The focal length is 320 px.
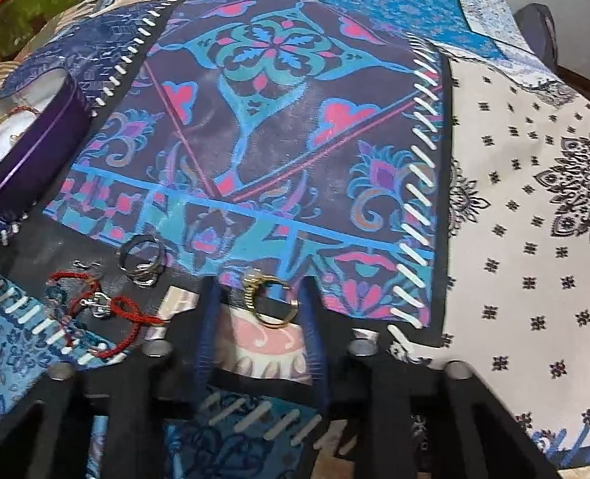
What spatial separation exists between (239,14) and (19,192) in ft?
0.603

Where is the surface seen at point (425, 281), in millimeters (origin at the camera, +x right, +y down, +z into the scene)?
(56, 18, 129)

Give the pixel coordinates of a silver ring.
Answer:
(142,261)

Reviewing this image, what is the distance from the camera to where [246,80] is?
159 mm

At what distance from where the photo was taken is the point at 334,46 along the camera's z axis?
169 millimetres

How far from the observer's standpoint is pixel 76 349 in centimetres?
10.6

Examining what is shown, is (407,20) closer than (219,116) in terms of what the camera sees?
No

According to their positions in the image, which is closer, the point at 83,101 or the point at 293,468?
the point at 293,468

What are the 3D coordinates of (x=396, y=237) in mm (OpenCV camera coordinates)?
(46, 0, 140)

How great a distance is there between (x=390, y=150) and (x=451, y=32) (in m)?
0.326

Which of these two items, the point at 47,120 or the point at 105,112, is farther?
the point at 105,112

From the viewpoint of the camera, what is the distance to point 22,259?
12.0 centimetres

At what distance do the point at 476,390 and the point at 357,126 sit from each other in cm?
12.9

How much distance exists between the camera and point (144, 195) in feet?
0.465

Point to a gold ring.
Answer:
(271, 323)

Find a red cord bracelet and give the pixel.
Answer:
(93, 307)

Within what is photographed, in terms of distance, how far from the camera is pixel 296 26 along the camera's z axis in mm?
177

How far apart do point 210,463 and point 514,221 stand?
6.37 inches

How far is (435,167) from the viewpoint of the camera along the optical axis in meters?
0.149

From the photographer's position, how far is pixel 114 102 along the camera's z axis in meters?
0.169
